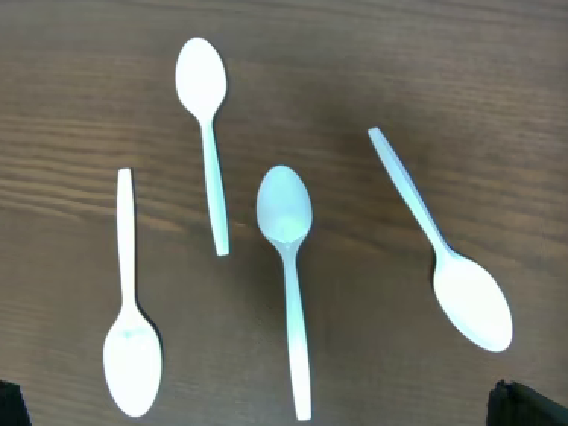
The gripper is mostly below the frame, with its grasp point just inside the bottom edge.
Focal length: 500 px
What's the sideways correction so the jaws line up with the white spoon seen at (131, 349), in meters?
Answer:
0.076 m to the left
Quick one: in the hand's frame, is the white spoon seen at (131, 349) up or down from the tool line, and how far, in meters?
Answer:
0.133 m down
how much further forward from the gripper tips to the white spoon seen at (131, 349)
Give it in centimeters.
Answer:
18.2 cm
